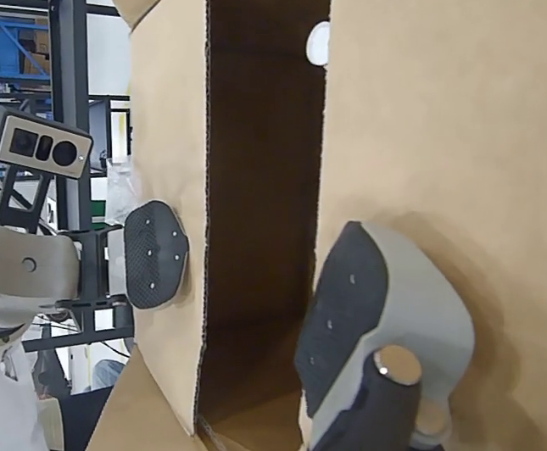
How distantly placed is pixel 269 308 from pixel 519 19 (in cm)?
30.2

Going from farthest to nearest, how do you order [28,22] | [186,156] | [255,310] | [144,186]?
[28,22] → [255,310] → [144,186] → [186,156]

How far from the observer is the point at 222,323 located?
338 millimetres

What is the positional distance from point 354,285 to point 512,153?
39 mm

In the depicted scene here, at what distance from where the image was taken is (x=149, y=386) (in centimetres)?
26.0

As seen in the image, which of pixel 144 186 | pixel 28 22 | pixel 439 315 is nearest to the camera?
pixel 439 315

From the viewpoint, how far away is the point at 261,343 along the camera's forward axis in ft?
1.048

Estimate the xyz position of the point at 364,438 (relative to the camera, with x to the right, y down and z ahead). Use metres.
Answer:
(0.013, 0.034, 0.069)

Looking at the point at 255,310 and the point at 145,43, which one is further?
the point at 255,310

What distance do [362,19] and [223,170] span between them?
0.698ft

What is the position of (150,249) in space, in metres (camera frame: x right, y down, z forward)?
(-0.066, 0.017, 0.212)

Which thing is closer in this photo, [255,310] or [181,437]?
[181,437]

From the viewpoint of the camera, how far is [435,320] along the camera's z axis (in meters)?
0.086

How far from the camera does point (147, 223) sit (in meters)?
0.217

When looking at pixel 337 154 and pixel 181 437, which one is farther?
pixel 181 437

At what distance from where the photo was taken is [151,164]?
0.244m

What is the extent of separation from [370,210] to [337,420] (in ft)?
0.192

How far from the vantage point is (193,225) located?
20.4cm

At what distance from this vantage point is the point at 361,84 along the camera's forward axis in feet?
0.377

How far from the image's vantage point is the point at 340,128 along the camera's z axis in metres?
0.123

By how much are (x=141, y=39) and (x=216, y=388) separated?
0.733 feet

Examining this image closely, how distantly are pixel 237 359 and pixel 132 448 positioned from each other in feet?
0.321

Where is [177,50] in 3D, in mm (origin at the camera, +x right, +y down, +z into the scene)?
(-48, -86, 200)
